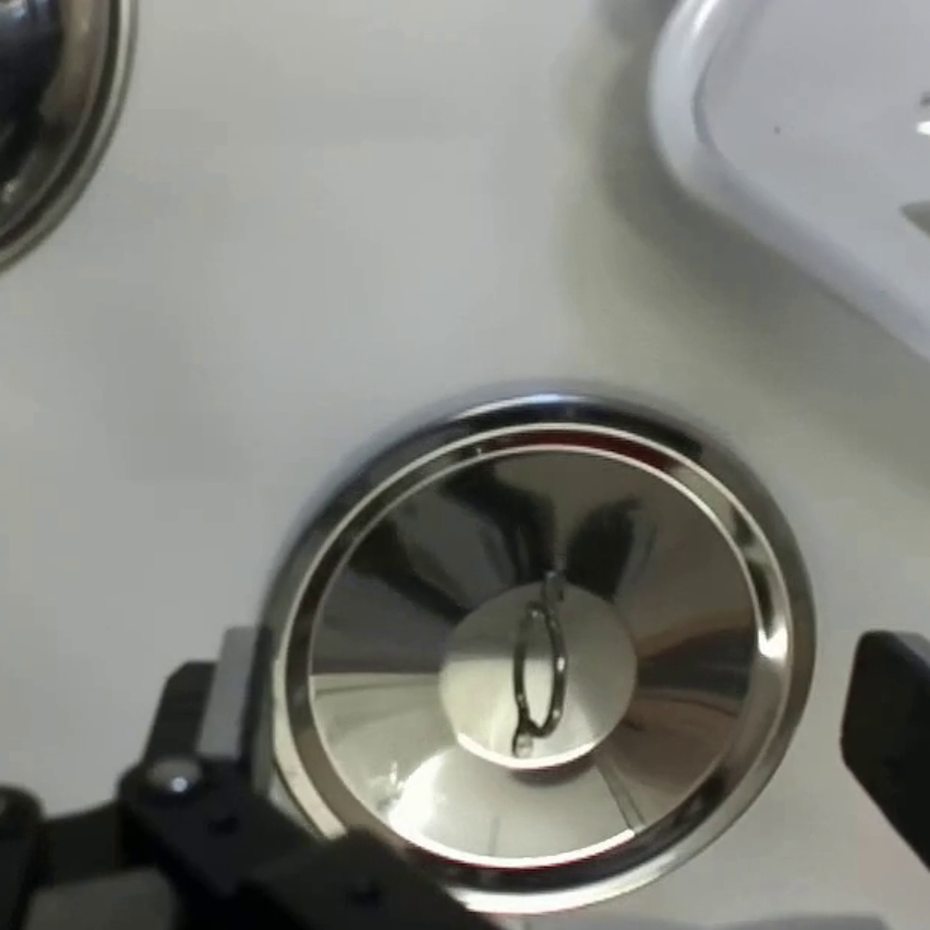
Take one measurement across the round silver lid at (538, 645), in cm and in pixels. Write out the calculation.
Actual size ≈ 10.0 cm
Edge pixels: (306, 530), (775, 763)
Apparent size = √((775 − 306)² + (763 − 530)²) = 524 px
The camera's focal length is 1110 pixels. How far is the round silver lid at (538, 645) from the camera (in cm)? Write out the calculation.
Depth = focal length × actual size / apparent size = 1110 × 10.0 / 524 = 21.2 cm
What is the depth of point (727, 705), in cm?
20.7
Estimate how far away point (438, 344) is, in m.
0.187
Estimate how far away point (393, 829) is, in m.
0.212
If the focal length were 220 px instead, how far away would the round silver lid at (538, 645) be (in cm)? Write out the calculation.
Depth = focal length × actual size / apparent size = 220 × 10.0 / 524 = 4.2 cm
